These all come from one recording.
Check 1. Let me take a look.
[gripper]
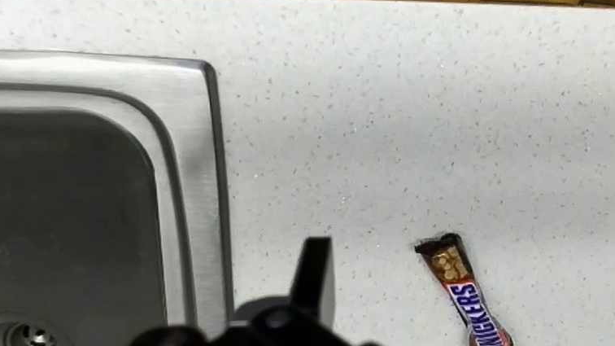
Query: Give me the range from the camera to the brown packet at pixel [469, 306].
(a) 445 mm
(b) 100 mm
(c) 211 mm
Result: (a) 445 mm
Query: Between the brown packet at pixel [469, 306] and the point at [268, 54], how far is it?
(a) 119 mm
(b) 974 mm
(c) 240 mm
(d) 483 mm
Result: (c) 240 mm
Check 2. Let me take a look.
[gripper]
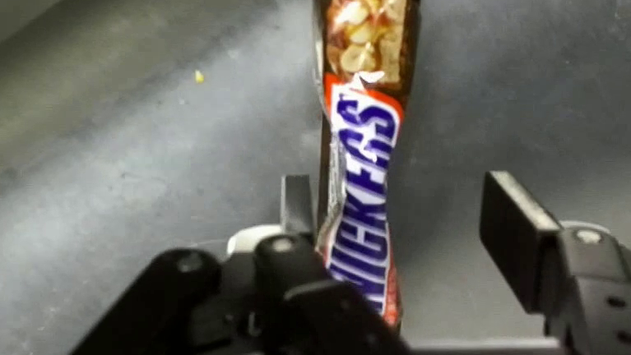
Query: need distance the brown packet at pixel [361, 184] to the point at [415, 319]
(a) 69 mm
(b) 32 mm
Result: (a) 69 mm
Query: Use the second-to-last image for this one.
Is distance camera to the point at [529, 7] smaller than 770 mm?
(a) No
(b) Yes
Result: (b) Yes
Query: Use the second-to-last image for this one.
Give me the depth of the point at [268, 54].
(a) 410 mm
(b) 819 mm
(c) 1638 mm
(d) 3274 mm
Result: (a) 410 mm
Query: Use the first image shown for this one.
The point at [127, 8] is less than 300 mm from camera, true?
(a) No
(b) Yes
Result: (a) No
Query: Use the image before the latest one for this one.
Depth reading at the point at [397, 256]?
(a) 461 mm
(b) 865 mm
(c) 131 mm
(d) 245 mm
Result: (a) 461 mm
